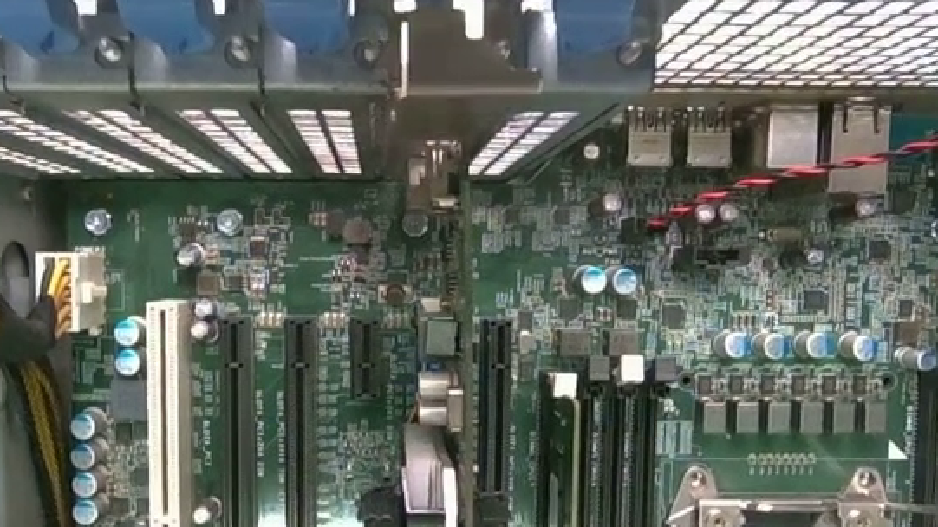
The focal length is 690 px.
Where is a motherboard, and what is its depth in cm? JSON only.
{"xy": [689, 394], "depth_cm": 22.0}
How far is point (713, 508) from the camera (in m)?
0.218
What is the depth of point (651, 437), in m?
0.217
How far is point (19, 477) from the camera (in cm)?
20.1
